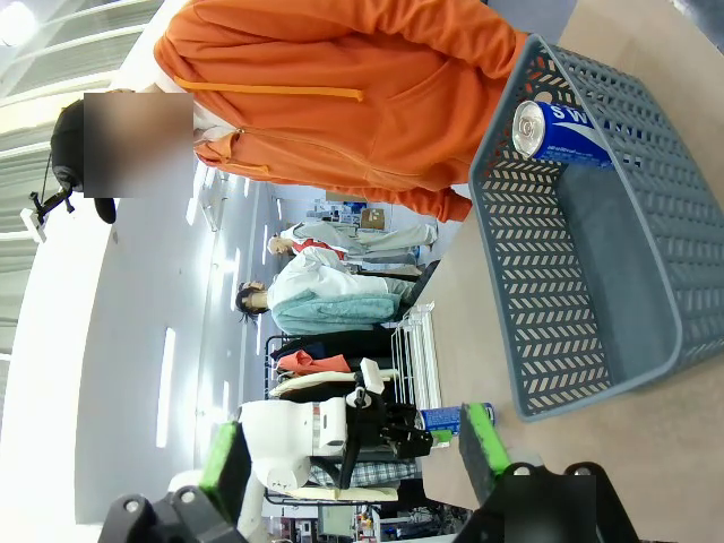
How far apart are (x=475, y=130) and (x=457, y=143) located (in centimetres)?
3.9

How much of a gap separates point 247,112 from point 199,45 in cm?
14.0

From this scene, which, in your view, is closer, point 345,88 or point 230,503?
point 230,503

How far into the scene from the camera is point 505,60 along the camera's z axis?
20.95 inches

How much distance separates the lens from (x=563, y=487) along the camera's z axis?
0.305 feet

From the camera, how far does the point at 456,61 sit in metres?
0.585

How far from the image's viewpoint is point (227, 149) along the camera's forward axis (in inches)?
28.51

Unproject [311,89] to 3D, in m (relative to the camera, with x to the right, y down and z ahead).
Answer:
(-0.068, -0.299, 0.586)

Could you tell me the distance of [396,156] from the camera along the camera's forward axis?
0.677 metres

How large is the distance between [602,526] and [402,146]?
65.3 centimetres

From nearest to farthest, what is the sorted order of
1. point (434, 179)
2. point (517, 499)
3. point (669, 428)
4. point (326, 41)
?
point (517, 499) < point (669, 428) < point (326, 41) < point (434, 179)

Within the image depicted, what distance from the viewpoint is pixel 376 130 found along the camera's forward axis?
2.143 feet

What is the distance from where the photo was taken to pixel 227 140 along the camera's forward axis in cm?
71.2

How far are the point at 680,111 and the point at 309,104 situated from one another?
532mm

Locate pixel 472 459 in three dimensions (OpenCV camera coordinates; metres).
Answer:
(0.042, 0.063, 0.136)

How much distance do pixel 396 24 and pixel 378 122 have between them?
0.571 feet

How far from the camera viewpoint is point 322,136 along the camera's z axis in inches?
25.72

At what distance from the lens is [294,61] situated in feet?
1.859

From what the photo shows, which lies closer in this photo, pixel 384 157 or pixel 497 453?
pixel 497 453

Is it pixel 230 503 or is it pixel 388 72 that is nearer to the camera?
pixel 230 503

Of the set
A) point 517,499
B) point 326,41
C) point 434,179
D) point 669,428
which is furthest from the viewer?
point 434,179

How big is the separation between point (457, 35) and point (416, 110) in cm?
14.7

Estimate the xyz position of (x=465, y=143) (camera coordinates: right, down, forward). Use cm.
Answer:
(18.6, -24.0, 65.8)
